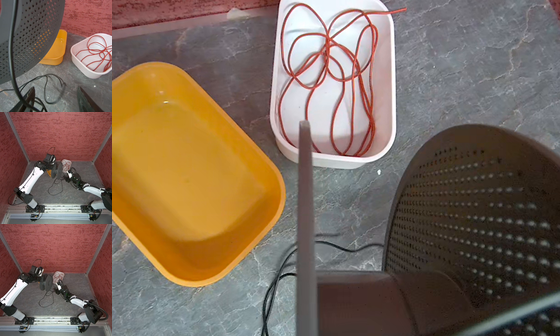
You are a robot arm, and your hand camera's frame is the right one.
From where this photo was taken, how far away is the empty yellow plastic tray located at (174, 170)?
0.390 metres
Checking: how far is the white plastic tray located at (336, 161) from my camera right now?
0.388 metres
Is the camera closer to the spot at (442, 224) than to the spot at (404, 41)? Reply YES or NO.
YES
